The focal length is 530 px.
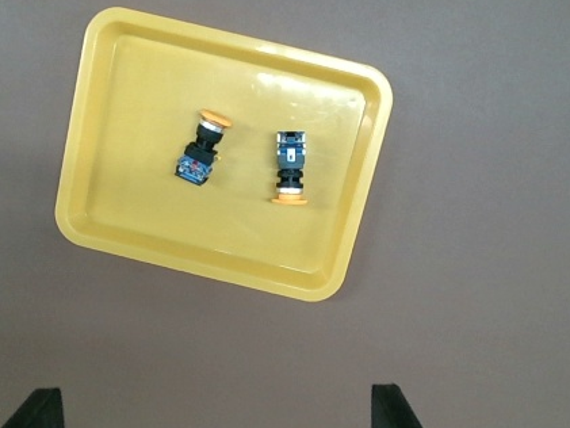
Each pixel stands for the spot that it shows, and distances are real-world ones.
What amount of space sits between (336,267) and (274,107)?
0.189 meters

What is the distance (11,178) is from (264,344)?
1.170ft

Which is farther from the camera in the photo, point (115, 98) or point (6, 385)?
point (6, 385)

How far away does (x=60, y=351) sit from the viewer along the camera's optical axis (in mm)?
630

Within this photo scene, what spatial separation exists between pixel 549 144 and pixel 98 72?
494 millimetres

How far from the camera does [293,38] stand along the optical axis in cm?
56.2

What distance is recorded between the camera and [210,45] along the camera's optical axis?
55.0cm

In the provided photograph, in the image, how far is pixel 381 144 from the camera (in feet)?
1.829

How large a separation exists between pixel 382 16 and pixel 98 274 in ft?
1.422

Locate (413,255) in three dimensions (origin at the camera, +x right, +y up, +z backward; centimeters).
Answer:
(14.5, -4.7, -60.5)

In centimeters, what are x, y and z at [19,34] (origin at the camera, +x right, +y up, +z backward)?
(-29.7, 20.1, -56.2)

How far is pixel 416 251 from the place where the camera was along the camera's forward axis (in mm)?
605

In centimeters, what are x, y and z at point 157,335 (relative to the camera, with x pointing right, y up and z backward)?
(-15.3, -14.6, -62.5)

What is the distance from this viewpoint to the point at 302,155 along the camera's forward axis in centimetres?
55.1

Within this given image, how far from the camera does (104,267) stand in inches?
24.02

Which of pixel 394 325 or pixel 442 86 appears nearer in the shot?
pixel 442 86

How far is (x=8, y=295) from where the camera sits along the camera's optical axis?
2.025 feet

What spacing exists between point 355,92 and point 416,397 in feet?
1.198

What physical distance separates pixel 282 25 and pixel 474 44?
0.205 meters

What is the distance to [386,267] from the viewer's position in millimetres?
608
